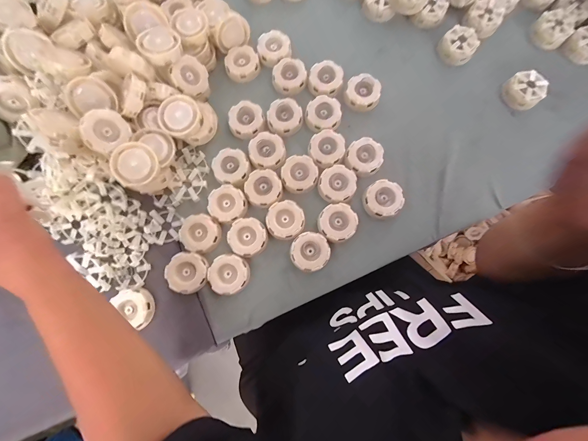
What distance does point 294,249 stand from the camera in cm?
41.5

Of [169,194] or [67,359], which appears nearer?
[67,359]

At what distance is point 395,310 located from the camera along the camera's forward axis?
316mm

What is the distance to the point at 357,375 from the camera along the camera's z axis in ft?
0.86

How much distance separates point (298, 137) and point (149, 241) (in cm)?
30.3

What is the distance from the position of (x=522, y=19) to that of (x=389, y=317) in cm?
58.4

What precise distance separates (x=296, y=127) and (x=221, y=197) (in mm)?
175

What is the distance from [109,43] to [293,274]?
0.46 m

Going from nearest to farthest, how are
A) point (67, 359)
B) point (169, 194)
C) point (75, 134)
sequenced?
1. point (67, 359)
2. point (75, 134)
3. point (169, 194)

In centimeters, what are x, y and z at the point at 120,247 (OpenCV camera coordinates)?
(-28.0, 4.4, 42.9)

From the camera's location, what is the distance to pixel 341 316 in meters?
0.41

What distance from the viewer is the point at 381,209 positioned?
0.42 meters

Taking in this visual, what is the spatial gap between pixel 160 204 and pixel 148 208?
0.02 meters

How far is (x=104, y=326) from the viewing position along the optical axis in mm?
281

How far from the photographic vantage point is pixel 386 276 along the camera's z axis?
1.468ft

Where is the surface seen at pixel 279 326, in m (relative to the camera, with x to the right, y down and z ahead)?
(-0.024, 0.182, 0.456)

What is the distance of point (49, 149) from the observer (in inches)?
14.39

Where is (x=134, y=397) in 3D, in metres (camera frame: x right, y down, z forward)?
(-0.165, 0.183, 0.275)

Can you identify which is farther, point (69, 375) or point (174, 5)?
point (174, 5)

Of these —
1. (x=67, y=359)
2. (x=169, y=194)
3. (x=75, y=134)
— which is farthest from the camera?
(x=169, y=194)

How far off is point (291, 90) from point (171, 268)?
362mm

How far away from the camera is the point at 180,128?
41.4cm

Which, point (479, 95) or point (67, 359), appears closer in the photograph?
point (67, 359)
